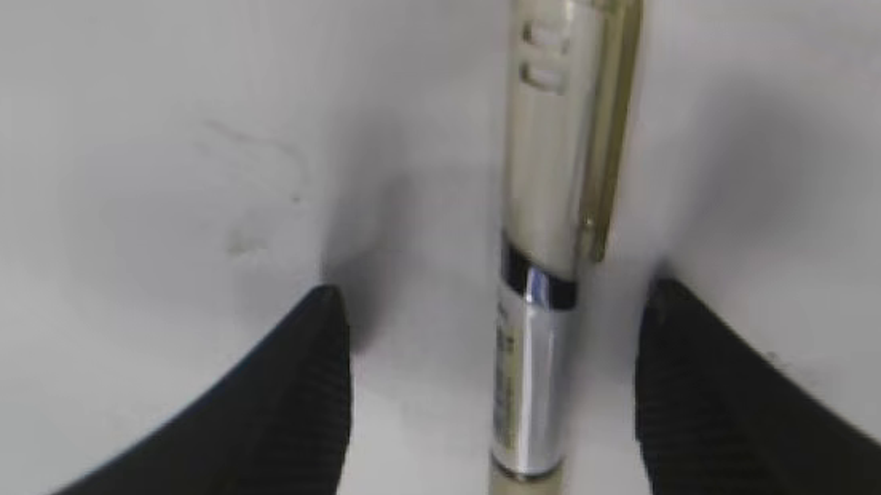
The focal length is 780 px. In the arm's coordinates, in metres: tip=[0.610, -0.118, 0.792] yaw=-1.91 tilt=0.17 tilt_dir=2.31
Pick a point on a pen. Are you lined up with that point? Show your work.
Pen: at (545, 270)
Spot straight below the gripper: (488, 306)
Gap right in the picture: about 0.009 m
Gap up in the picture: about 0.018 m
Picture right, in the arm's axes = (cos(yaw), sin(yaw)) = (cos(-1.91), sin(-1.91)) = (-0.333, -0.943)
Picture up, in the arm's axes = (-sin(yaw), cos(yaw)) = (0.943, -0.333)
Move = gap right * picture right + gap up * picture up = 0.009 * (-0.333, -0.943) + 0.018 * (0.943, -0.333) = (0.014, -0.014) m
Goal = tip + move = (0.610, -0.118) + (0.014, -0.014) = (0.624, -0.132) m
Distance to move = sqrt(0.014^2 + (-0.014)^2) = 0.01980 m
Lined up (within 0.02 m)? 0.01980 < 0.02, so yes
